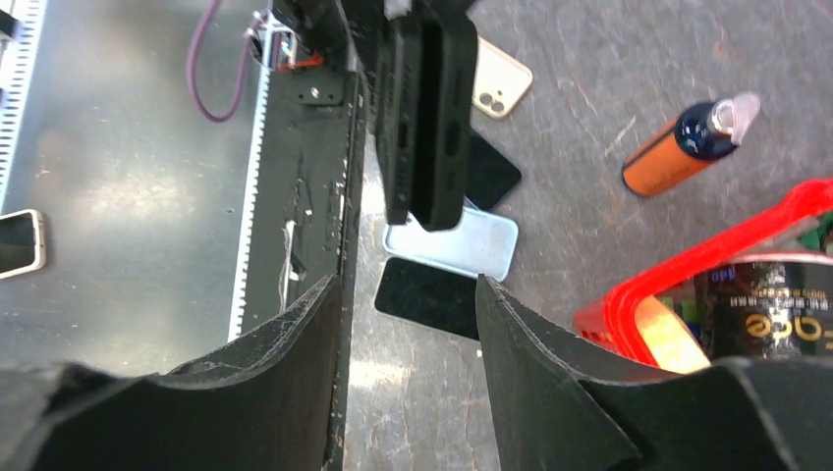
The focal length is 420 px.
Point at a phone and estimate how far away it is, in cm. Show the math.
Pixel: (22, 225)
Edges: (23, 210), (23, 273)
Size in the image = 273 - 210 = 63 px
Real size ≈ 8.2 cm
Depth = focal length · real size / size in the image = 420 · 8.2 / 63 = 54.7 cm
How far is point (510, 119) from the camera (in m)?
0.528
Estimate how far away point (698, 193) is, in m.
0.494
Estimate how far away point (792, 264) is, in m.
0.313
